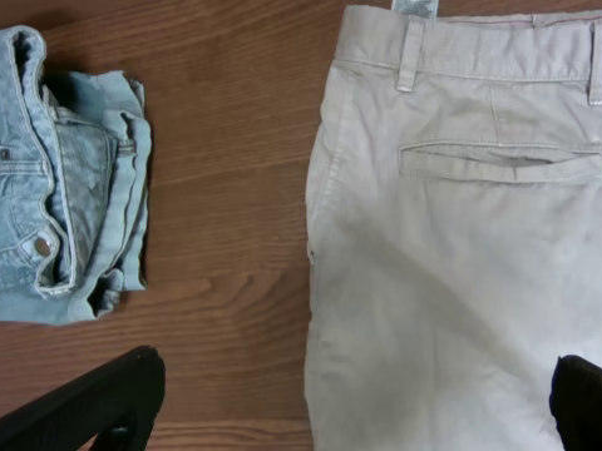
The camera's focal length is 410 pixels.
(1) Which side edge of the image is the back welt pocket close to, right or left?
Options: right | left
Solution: right
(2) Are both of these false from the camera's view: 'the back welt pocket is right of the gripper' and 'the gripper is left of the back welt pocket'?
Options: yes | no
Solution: no
